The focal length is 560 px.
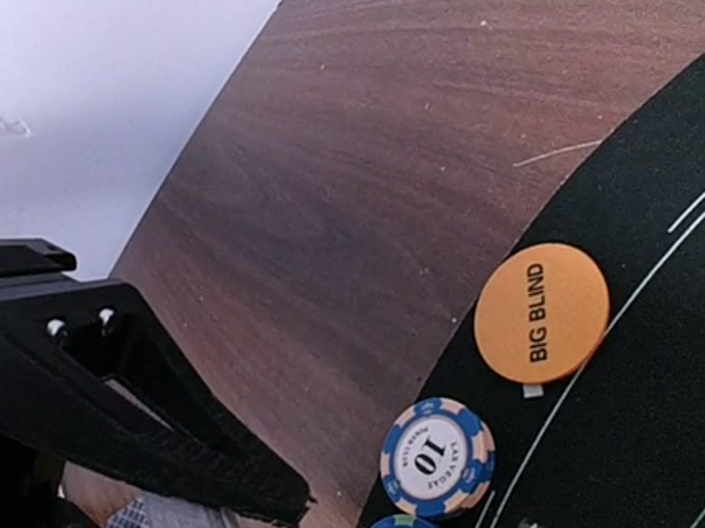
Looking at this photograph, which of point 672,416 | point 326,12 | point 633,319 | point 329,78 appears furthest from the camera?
point 326,12

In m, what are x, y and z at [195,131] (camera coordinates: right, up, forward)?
(-0.138, 0.119, 0.475)

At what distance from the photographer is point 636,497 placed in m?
0.133

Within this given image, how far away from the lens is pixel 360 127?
304 mm

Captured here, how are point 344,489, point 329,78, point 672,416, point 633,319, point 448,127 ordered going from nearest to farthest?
point 672,416, point 633,319, point 344,489, point 448,127, point 329,78

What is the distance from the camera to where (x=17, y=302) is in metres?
0.097

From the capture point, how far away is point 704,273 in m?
0.147

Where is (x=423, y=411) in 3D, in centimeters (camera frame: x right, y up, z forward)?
(2.4, -4.9, 18.3)

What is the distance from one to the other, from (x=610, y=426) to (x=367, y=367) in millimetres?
104

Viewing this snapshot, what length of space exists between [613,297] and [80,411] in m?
0.152

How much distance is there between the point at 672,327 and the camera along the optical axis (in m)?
0.147

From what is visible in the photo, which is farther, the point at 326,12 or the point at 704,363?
the point at 326,12

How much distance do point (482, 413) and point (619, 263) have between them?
67 millimetres

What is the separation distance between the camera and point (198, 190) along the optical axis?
0.414 meters

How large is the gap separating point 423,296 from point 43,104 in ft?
1.375

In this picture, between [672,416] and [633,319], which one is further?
[633,319]

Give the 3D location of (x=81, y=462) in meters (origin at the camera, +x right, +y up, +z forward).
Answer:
(-0.051, -0.038, 0.093)

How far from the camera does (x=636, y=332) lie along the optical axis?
0.155 metres

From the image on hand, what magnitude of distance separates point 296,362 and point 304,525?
7.7cm

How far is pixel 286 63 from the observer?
0.408m

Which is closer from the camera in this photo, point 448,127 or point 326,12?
point 448,127

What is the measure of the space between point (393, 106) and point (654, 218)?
162mm

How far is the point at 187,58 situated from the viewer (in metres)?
0.491
